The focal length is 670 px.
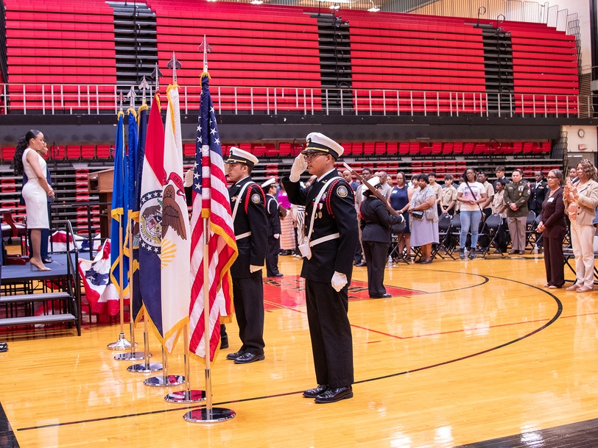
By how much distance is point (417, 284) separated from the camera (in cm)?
954

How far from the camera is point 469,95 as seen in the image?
70.6ft

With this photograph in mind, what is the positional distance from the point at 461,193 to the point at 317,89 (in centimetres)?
791

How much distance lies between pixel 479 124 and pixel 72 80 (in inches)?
452

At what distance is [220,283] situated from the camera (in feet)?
13.8

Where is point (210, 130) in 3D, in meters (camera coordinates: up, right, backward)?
(0.57, -0.54, -4.13)

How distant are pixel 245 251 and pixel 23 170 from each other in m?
3.02

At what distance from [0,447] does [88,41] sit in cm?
1613

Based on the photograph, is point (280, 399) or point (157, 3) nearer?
point (280, 399)

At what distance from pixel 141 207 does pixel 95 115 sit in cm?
1170

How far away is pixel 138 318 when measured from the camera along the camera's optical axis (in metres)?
5.42

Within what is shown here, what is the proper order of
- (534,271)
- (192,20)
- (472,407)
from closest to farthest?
(472,407) < (534,271) < (192,20)

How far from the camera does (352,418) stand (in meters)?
3.83

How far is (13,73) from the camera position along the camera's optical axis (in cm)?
1690

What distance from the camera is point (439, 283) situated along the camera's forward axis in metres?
9.52

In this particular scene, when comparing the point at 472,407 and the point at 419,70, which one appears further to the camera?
the point at 419,70

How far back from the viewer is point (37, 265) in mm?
6969

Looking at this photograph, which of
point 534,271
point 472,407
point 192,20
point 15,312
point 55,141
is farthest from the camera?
point 192,20

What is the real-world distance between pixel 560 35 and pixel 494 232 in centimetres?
1288

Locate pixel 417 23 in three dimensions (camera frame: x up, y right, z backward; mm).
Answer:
(6697, 3938, -22228)

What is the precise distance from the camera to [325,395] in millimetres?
4204

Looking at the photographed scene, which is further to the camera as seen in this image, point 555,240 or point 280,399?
point 555,240

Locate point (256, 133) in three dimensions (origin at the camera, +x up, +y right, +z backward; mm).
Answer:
(2330, -1086, -17294)
